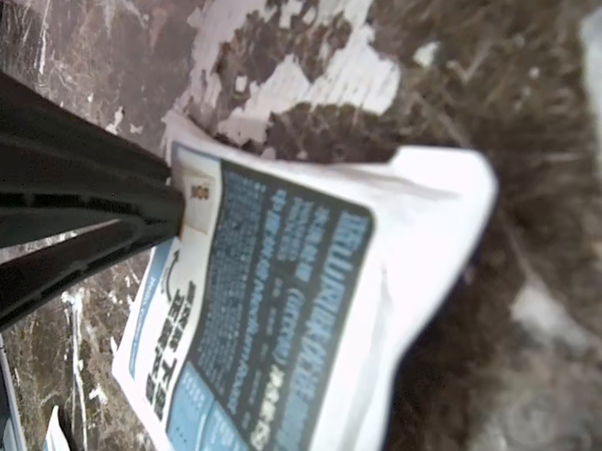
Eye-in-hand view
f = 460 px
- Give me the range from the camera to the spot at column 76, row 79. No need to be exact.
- 24 cm.
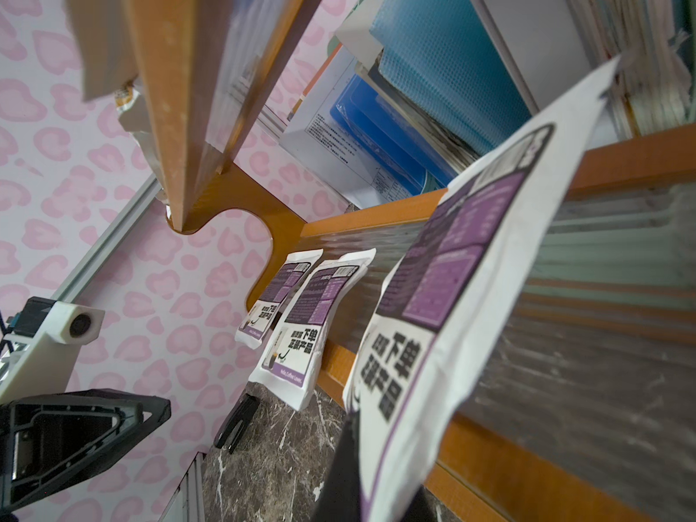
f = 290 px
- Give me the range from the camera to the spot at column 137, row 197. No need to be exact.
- 64 cm.
